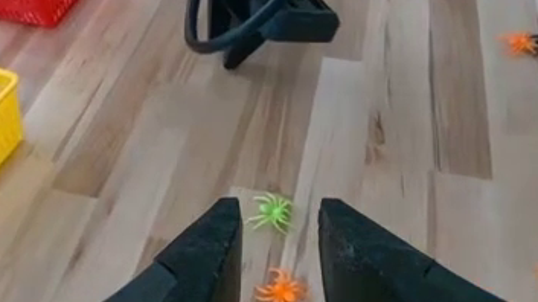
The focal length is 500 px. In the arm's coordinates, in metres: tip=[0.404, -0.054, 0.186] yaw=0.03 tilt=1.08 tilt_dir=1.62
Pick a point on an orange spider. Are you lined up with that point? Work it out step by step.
Orange spider: pixel (279, 295)
Where the gripper would land if it went straight down: below the picture
Error right in the picture ≈ 0.006 m
Error up in the picture ≈ 0.070 m
Picture right, in the arm's axes = (cos(yaw), sin(yaw)) = (cos(0.03), sin(0.03)) = (1.000, 0.030)
Picture up, in the arm's axes = (-sin(yaw), cos(yaw)) = (-0.030, 1.000)
Move = error right × picture right + error up × picture up = 0.006 × (1.000, 0.030) + 0.070 × (-0.030, 1.000) = (0.004, 0.070) m
Goal = tip + move = (0.404, -0.054) + (0.004, 0.070) = (0.408, 0.016) m
Distance to move = √(0.004² + 0.070²) = 0.070 m
Lined up (within 0.02 m)? 0.070 ≥ 0.02, so no
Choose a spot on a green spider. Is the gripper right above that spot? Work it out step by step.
Green spider: pixel (272, 214)
Where the gripper would land if it went straight down: below the picture
Error right in the picture ≈ 0.004 m
Error up in the picture ≈ 0.125 m
Picture right, in the arm's axes = (cos(yaw), sin(yaw)) = (cos(0.03), sin(0.03)) = (1.000, 0.030)
Picture up, in the arm's axes = (-sin(yaw), cos(yaw)) = (-0.030, 1.000)
Move = error right × picture right + error up × picture up = 0.004 × (1.000, 0.030) + 0.125 × (-0.030, 1.000) = (0.000, 0.125) m
Goal = tip + move = (0.404, -0.054) + (0.000, 0.125) = (0.404, 0.071) m
Distance to move = √(0.000² + 0.125²) = 0.125 m
Lined up (within 0.02 m)? 0.125 ≥ 0.02, so no
